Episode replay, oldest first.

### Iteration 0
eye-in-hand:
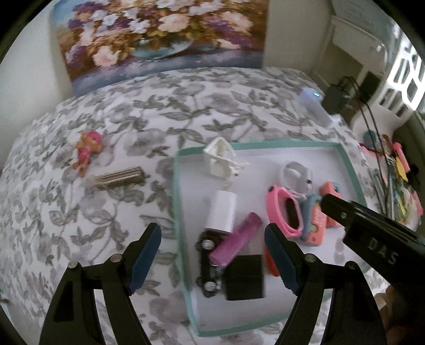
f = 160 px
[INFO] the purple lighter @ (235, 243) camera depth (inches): 6.4
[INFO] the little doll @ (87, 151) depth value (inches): 8.6

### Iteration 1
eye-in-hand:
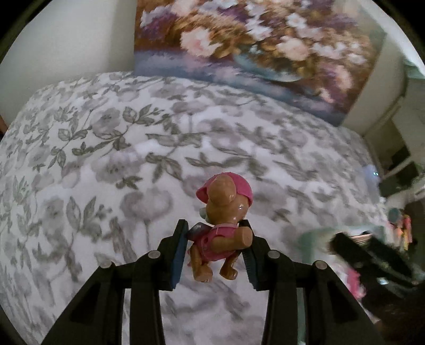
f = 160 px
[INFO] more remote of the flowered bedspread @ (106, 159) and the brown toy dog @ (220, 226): flowered bedspread
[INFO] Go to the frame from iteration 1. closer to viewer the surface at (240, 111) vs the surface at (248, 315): surface at (248, 315)
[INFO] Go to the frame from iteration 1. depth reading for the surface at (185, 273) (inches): 6.6

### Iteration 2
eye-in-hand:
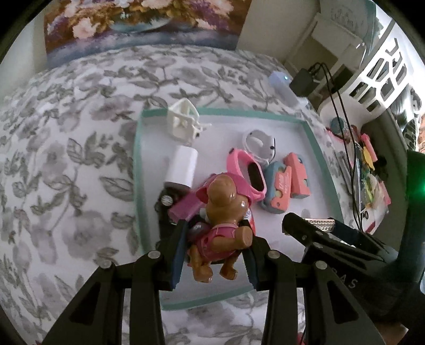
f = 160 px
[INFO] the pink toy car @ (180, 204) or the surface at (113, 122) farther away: surface at (113, 122)

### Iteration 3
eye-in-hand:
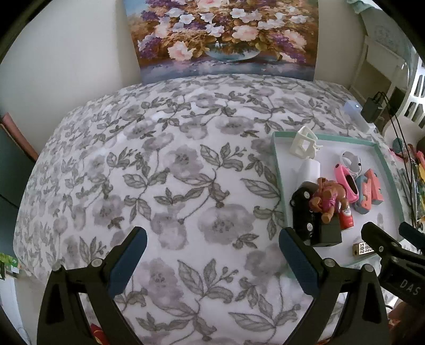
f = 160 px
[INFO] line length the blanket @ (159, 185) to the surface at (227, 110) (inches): 8.7
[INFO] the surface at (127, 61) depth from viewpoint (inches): 17.3
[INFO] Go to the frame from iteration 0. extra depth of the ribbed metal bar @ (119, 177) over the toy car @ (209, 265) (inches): 2.1
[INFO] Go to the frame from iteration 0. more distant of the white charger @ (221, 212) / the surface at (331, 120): surface at (331, 120)
